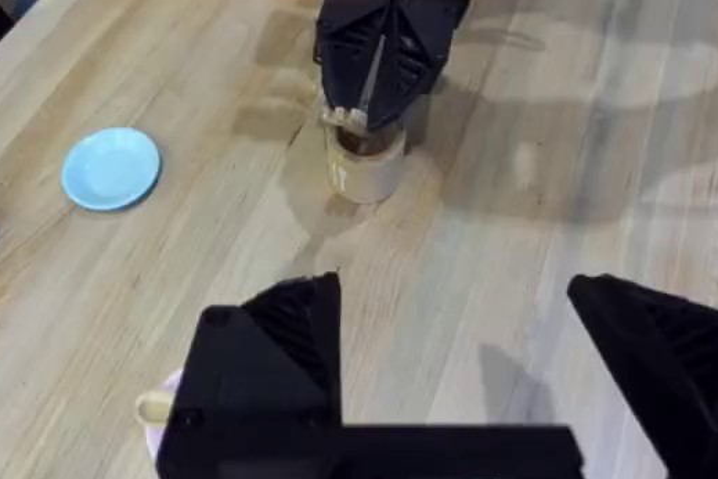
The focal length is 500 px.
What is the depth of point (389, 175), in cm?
37.9
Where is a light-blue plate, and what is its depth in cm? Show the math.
Pixel: (114, 161)
Opposite edges: (62, 168), (159, 168)
Span in pixels = 159 - 62 = 97 px
True span ≈ 8.0 cm
Depth = focal length * true span / span in pixels = 500 * 8.0 / 97 = 41.2 cm
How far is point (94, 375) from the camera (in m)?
0.354
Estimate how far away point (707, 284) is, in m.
0.374
